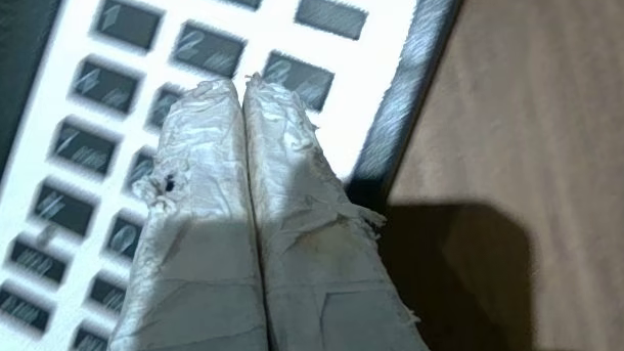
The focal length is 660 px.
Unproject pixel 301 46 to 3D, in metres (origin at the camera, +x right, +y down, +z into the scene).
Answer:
(-0.003, -0.025, 0.132)

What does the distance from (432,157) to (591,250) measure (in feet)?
0.14

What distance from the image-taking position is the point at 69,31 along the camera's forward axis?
0.14m

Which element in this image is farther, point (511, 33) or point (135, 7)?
point (511, 33)

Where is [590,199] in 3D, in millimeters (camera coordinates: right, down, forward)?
(65, 5, 173)

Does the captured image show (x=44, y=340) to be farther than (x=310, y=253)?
Yes

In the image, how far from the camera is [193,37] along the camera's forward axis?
13.4 cm

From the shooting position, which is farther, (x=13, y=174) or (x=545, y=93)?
(x=545, y=93)

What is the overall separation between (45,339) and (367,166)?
0.259 feet

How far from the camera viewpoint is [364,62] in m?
0.13

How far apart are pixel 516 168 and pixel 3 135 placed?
0.405ft

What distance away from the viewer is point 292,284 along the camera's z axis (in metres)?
0.08

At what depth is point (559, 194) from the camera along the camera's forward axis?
0.17 meters

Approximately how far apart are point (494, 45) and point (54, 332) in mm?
128

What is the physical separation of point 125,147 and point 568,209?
107 millimetres

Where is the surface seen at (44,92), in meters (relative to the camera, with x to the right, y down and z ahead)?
(-0.059, -0.018, 0.138)

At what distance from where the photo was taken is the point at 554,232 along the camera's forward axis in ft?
0.57

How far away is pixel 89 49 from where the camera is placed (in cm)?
13.6

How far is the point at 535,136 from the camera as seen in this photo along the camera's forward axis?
0.17 metres

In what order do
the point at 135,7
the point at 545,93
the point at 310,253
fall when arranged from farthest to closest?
1. the point at 545,93
2. the point at 135,7
3. the point at 310,253

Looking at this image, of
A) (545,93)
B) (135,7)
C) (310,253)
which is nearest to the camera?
(310,253)

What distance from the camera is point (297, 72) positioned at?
132mm

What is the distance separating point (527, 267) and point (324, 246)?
0.337 ft
